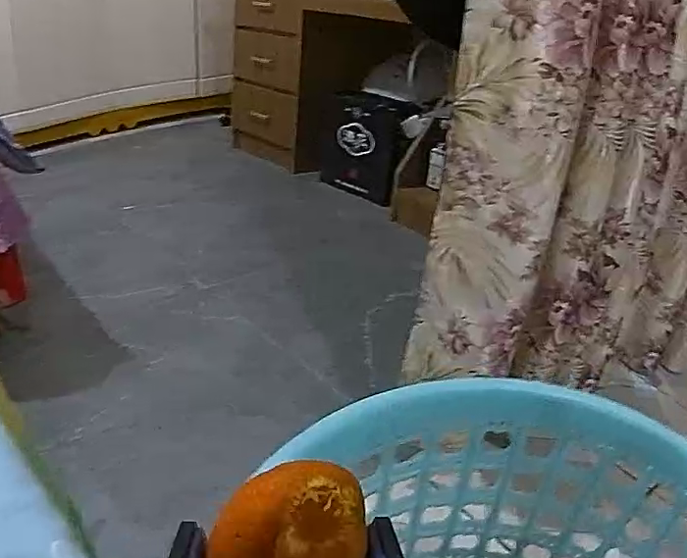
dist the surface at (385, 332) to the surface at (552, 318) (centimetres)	47.7
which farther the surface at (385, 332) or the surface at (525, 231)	surface at (385, 332)
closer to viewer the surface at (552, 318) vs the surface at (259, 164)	surface at (552, 318)
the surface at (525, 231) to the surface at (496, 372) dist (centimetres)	19.1
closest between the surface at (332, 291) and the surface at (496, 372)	surface at (496, 372)
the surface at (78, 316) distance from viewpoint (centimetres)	118.3
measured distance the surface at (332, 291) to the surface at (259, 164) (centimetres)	86.2
